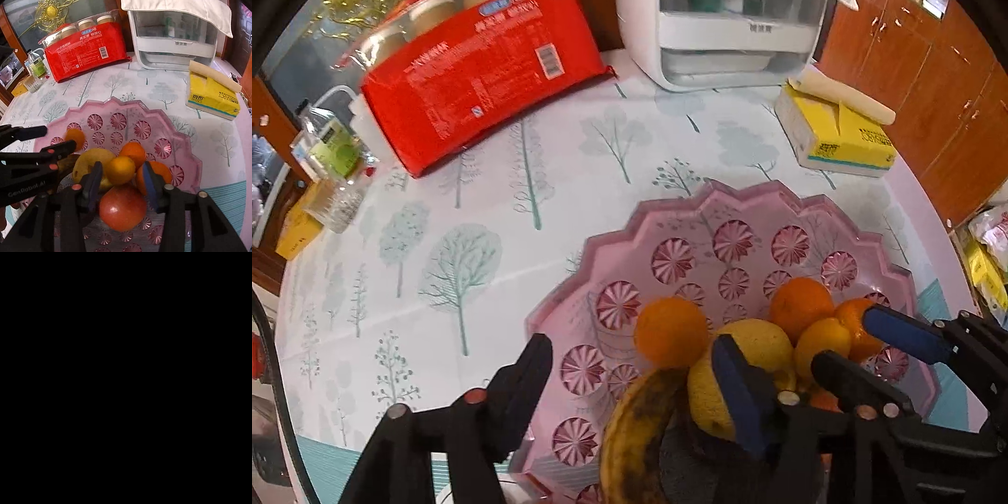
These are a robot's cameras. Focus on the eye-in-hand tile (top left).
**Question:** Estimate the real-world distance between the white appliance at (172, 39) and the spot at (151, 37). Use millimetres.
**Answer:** 54 millimetres

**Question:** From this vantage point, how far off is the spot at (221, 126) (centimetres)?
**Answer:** 20.4 centimetres

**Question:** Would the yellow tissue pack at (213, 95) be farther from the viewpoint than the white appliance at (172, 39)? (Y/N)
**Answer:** N

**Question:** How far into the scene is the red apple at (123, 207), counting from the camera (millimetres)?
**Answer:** 107 millimetres

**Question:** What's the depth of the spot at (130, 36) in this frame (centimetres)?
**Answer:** 38.1 centimetres

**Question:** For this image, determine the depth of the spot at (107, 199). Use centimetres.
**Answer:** 11.8 centimetres

